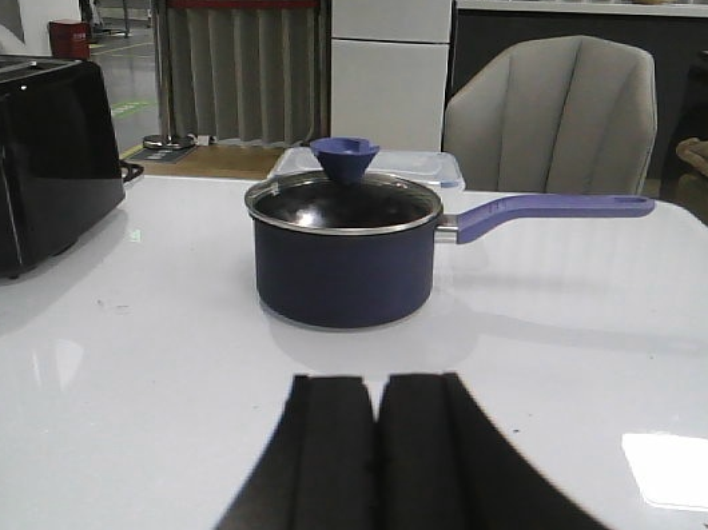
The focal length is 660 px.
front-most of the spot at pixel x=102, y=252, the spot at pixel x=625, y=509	the spot at pixel x=625, y=509
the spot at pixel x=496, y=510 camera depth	8.1 cm
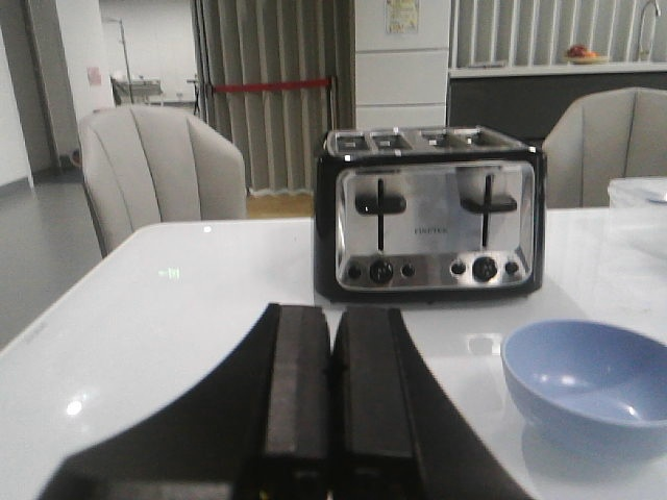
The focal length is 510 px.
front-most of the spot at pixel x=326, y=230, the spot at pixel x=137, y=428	the spot at pixel x=137, y=428
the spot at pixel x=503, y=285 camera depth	57.1 cm
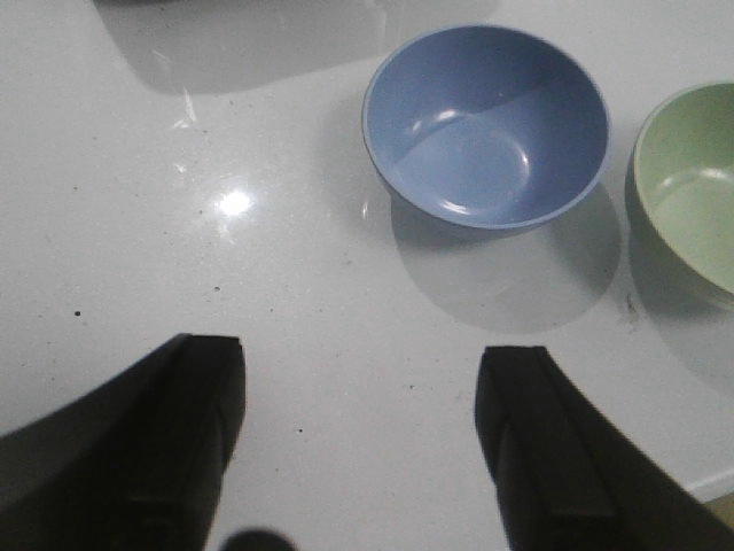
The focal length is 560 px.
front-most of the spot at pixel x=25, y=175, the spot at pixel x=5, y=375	the spot at pixel x=5, y=375
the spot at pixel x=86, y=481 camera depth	7.0 cm
